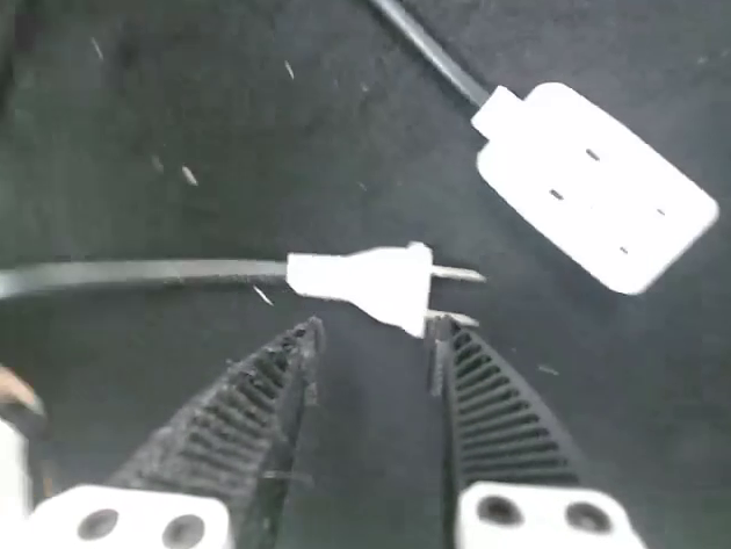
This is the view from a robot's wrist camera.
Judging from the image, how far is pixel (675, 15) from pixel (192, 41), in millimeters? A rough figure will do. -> The distance is about 123 millimetres.
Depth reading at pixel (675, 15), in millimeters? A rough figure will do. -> About 130 millimetres from the camera.
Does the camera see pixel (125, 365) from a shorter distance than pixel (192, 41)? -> no
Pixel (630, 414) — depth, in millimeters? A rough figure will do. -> That's 163 millimetres.
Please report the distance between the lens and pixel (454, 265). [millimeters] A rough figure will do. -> Depth: 152 millimetres.
